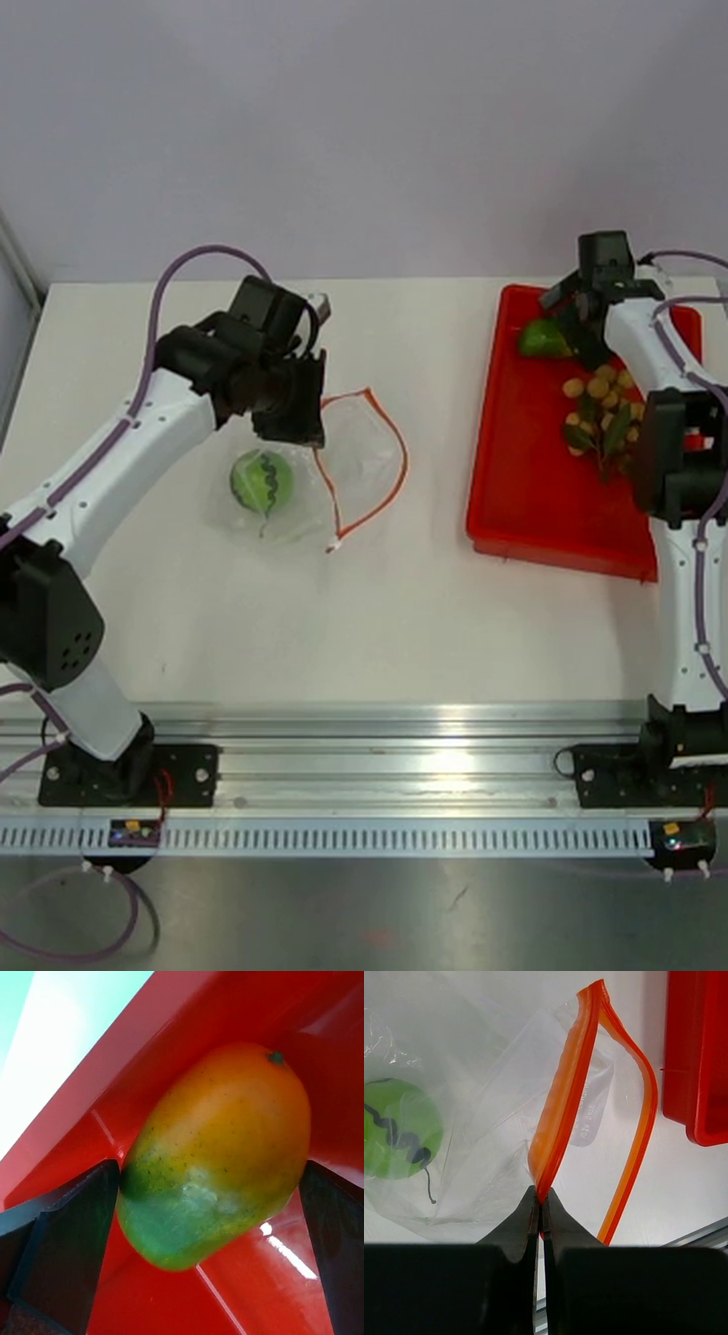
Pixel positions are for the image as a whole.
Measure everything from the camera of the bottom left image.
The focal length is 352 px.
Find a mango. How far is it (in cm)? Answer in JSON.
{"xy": [218, 1146], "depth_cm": 11.6}
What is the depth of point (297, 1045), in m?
0.15
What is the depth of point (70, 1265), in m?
0.10
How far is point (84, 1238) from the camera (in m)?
0.11
